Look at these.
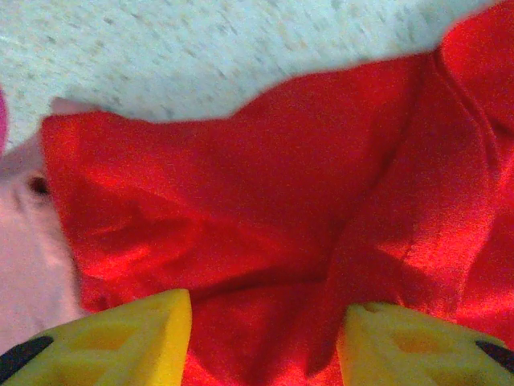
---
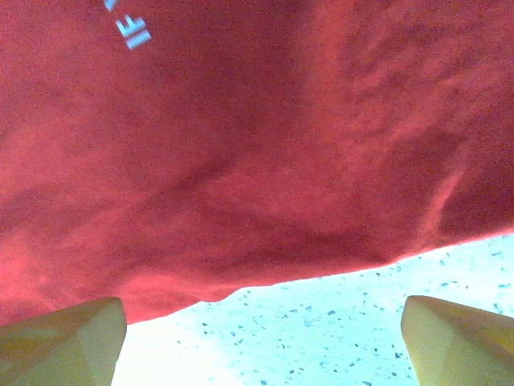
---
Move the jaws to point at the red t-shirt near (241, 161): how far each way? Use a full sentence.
Lining the jaws up with the red t-shirt near (241, 161) requires a translation of 0.8 centimetres to the left and 3.4 centimetres up.
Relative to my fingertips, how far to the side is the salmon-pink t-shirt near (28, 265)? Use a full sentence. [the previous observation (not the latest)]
The side-to-side move that centers the gripper on the salmon-pink t-shirt near (28, 265) is 12.9 centimetres to the left.
